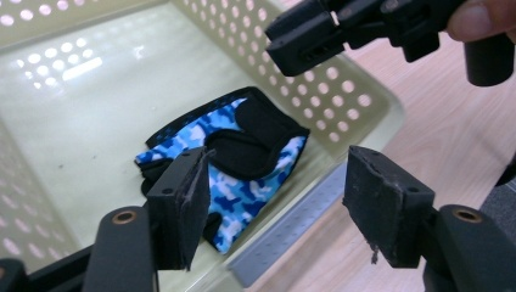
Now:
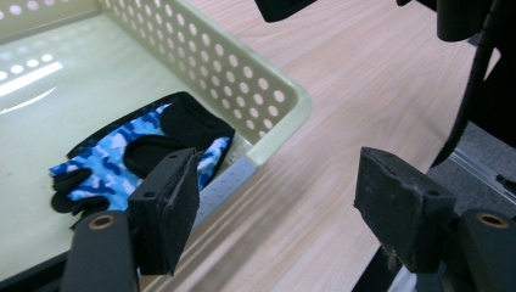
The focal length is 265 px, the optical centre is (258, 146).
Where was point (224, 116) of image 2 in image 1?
[294, 114]
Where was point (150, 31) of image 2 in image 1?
[221, 22]
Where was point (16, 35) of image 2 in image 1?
[93, 21]
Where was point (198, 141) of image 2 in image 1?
[276, 139]
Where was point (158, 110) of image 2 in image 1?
[233, 104]
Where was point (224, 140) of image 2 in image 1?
[300, 140]
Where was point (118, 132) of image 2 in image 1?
[196, 123]
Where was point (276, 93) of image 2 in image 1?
[362, 97]
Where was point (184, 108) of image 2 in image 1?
[258, 104]
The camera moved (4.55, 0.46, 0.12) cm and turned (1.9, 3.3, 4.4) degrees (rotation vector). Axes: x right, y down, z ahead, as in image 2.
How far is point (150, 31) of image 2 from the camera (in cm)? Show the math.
Same point in image 1: (221, 22)
Lens distortion: small
With the camera's turn undone = (221, 22) rotated by (-1.9, -3.3, -4.4) degrees = (197, 35)
Shift in x = 197 − 150 = 47 px
Pixels from centre = 197 − 258 = -61 px
Depth = (focal length × move right − pixels from centre × move ahead) / shift = (265 × 4.55 − (-61) × 0.12) / 47 = (1205.75 − (-7.32)) / 47 = 1213.07 / 47 = 25.8 cm
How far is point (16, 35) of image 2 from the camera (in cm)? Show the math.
Same point in image 1: (93, 21)
Lens distortion: small
With the camera's turn undone = (93, 21) rotated by (-1.9, -3.3, -4.4) degrees = (64, 41)
Shift in x = 64 − 16 = 48 px
Pixels from centre = 64 − 258 = -194 px
Depth = (focal length × move right − pixels from centre × move ahead) / shift = (265 × 4.55 − (-194) × 0.12) / 48 = (1205.75 − (-23.28)) / 48 = 1229.03 / 48 = 25.6 cm
